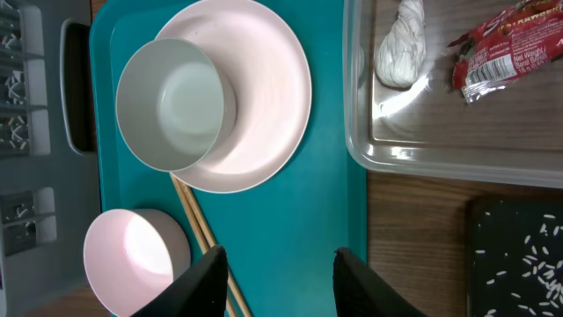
[request] Which of the white plate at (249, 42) and the teal tray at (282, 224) is closer to the fingertips?
[reply] The teal tray
